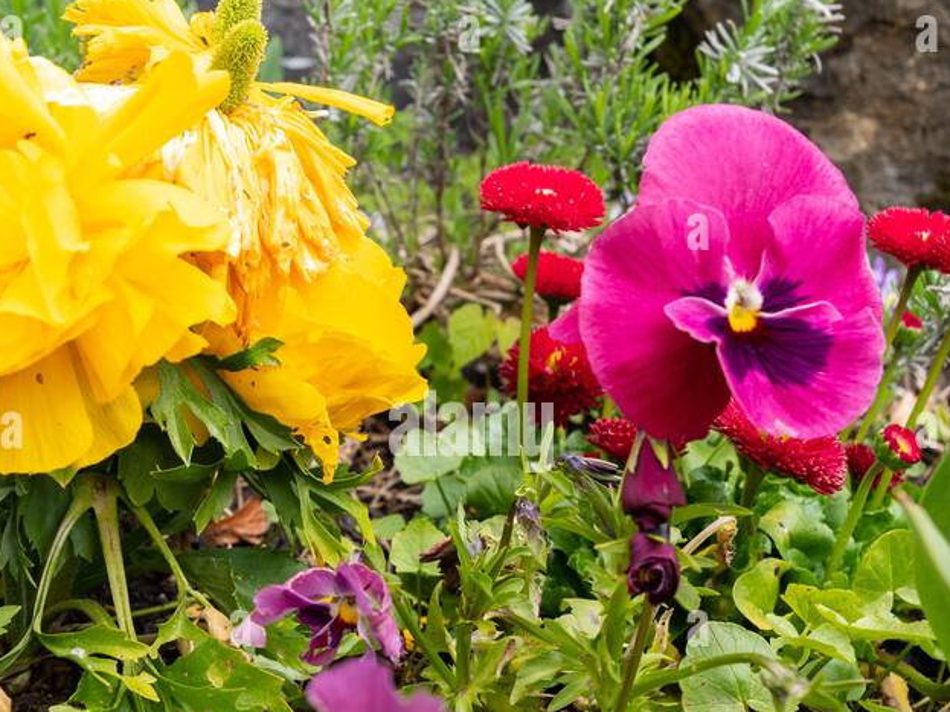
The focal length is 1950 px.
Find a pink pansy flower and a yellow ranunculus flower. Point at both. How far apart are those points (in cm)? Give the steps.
Pink pansy flower: at (734, 282), depth ~ 36.0 cm
Yellow ranunculus flower: at (267, 211), depth ~ 37.8 cm
Gap in the image plane ~ 8.9 cm
Depth gap = 37.8 - 36.0 = 1.8 cm
Distance = sqrt(gap in the image plane**2 + depth gap**2) = sqrt(8.9**2 + 1.8**2) = 9.1 cm
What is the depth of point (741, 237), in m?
0.36
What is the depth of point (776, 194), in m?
0.36
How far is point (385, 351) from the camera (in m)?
0.41
